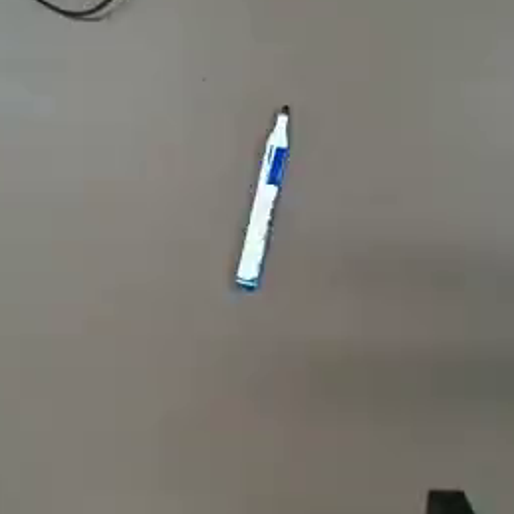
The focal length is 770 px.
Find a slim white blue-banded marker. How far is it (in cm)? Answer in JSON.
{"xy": [278, 141], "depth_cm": 55.4}
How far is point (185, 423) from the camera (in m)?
0.585
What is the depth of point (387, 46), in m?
0.557
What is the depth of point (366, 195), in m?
0.569
